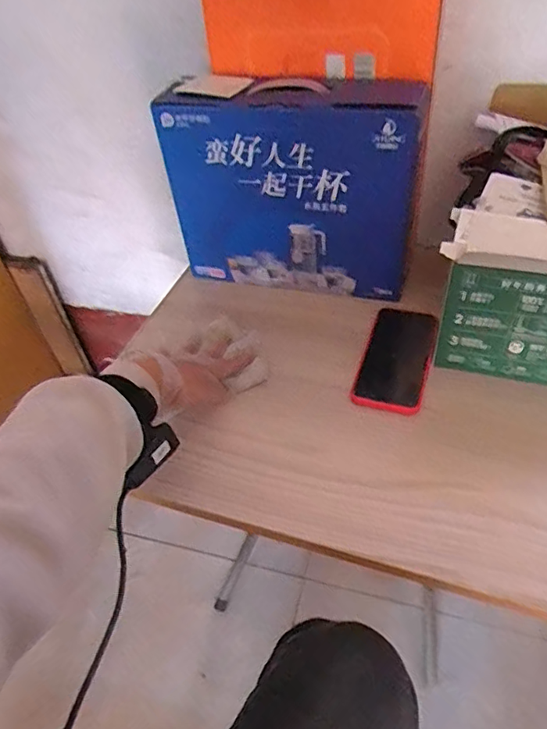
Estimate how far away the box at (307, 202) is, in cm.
66.5
